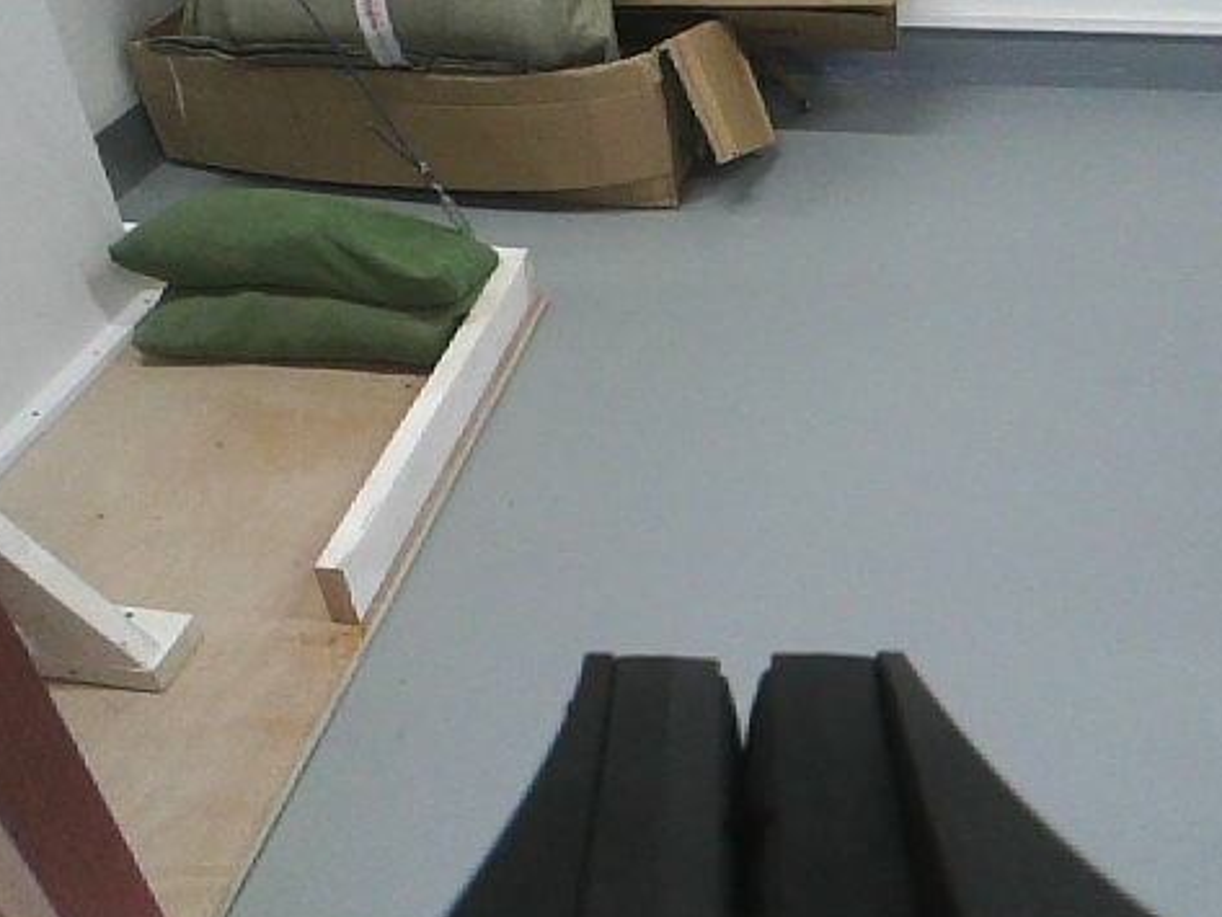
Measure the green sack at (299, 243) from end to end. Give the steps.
Physical size: about 46.6 cm
Edge pixels: (137, 228), (494, 263)
Size in pixels = sqrt((494 - 137)^2 + (263 - 228)^2) = 359 px
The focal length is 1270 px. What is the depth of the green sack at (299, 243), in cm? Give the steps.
Distance = focal length * physical size / size in pixels = 1270 * 46.6 / 359 = 164.9 cm
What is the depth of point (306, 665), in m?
1.294
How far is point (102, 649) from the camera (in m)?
1.251
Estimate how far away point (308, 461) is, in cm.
155.9
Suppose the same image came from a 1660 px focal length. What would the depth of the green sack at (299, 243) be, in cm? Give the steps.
Distance = focal length * physical size / size in pixels = 1660 * 46.6 / 359 = 215.5 cm
